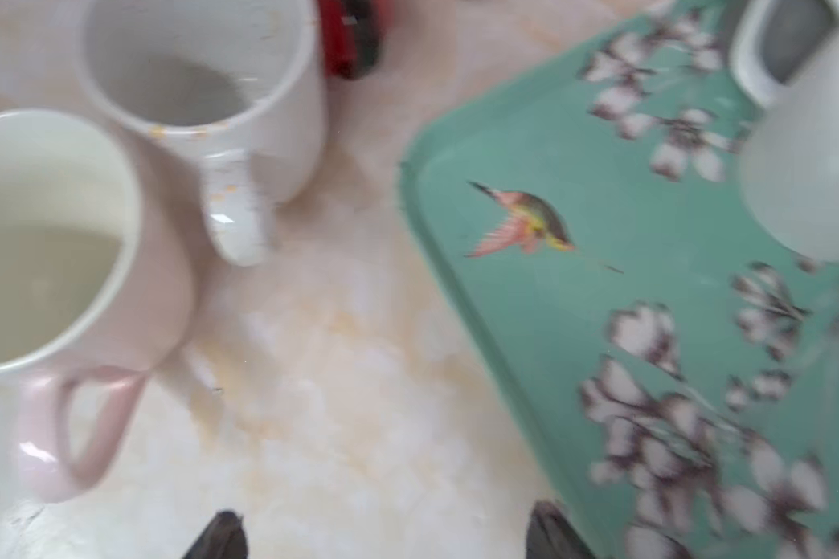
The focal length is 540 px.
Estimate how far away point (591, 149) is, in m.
0.298
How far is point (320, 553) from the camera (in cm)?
22.9
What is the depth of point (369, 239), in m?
0.279
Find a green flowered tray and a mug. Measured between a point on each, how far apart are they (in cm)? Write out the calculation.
Green flowered tray: at (799, 454), depth ≈ 24.6 cm
Mug: at (198, 39), depth ≈ 26.0 cm
Offset across the image ≈ 33.2 cm
Depth offset = 26.0 − 24.6 = 1.4 cm
Distance = √(offset across the image² + depth offset²) = √(33.2² + 1.4²) = 33.2 cm
